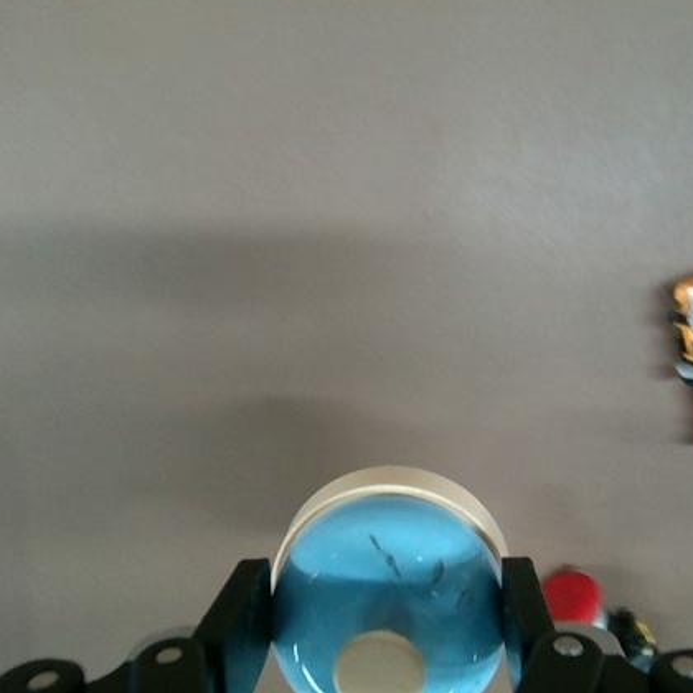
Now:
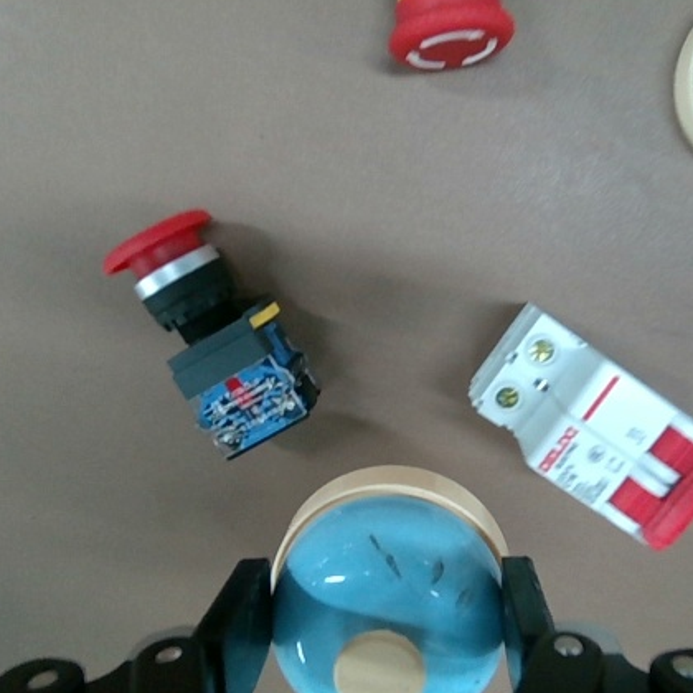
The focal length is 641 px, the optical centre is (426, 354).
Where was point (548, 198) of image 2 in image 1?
out of view
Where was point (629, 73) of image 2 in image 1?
out of view
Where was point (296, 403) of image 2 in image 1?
out of view
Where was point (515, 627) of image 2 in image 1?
on the gripper
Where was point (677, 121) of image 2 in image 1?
out of view
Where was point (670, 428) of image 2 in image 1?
out of view
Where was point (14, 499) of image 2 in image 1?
out of view
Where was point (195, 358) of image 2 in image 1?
hidden
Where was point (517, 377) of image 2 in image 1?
out of view
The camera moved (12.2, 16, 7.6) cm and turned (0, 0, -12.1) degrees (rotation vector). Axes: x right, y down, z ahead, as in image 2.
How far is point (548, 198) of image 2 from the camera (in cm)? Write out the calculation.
In image 1: out of view, so can't triangulate
Depth: about 22.1 cm
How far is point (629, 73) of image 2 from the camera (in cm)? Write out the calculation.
In image 1: out of view, so can't triangulate
Depth: about 21.3 cm
